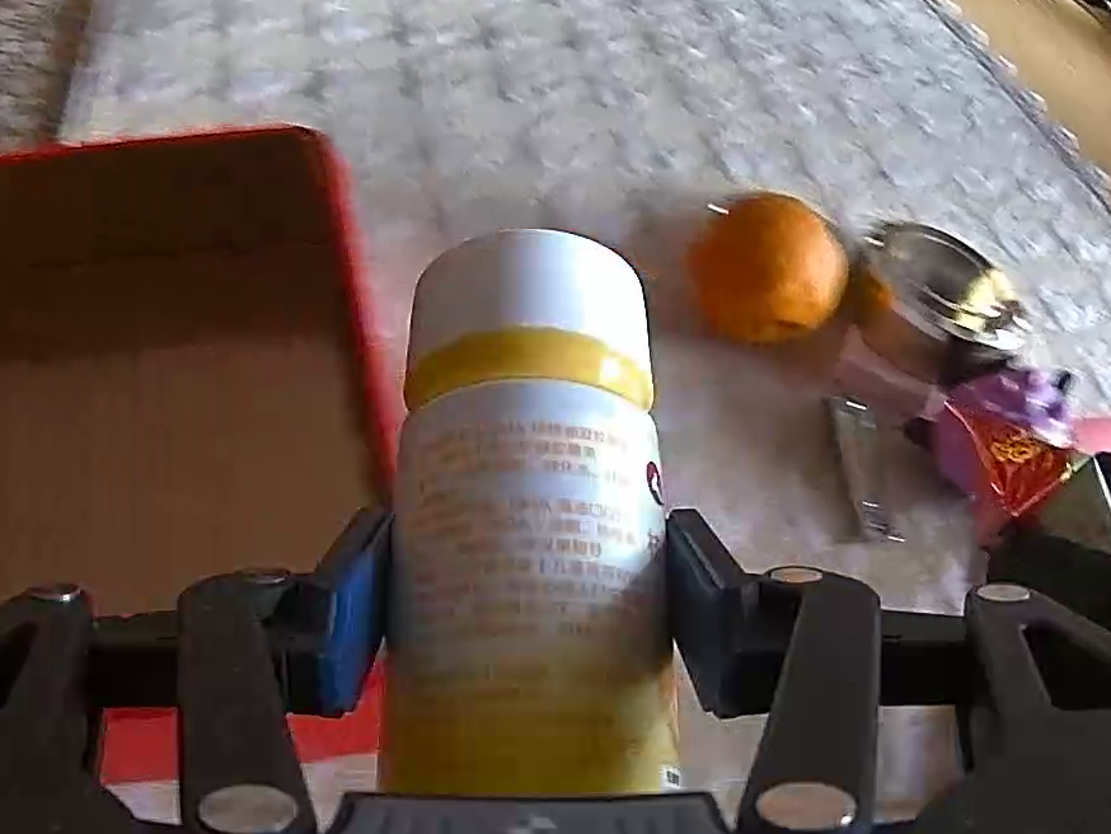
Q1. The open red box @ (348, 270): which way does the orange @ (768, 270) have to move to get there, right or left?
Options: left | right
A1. left

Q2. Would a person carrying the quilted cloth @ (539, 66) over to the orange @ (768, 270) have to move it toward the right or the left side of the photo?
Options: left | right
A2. right

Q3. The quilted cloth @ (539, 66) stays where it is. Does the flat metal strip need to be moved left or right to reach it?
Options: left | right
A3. left

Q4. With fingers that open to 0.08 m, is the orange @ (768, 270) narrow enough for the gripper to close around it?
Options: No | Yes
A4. Yes

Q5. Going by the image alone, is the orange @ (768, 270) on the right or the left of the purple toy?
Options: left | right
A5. left

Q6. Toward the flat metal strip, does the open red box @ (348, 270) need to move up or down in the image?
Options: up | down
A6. down

